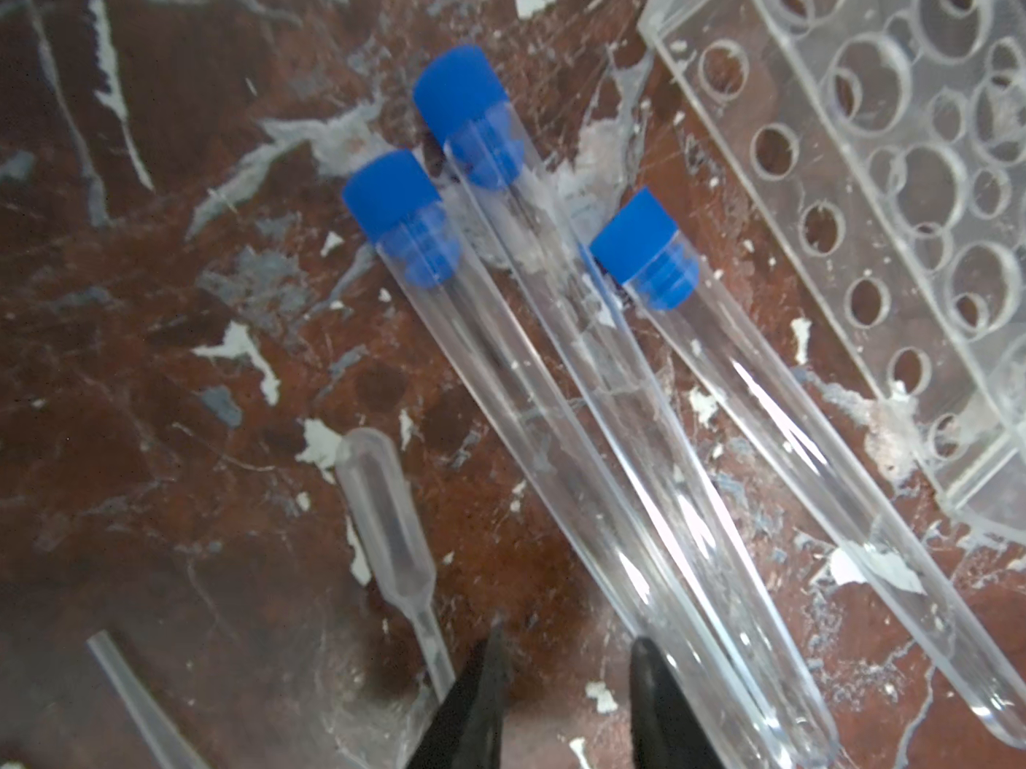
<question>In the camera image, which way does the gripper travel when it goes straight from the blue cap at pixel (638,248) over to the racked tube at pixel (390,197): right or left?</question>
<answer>left</answer>
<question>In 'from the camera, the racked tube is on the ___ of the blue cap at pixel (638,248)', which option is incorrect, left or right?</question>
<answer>right</answer>
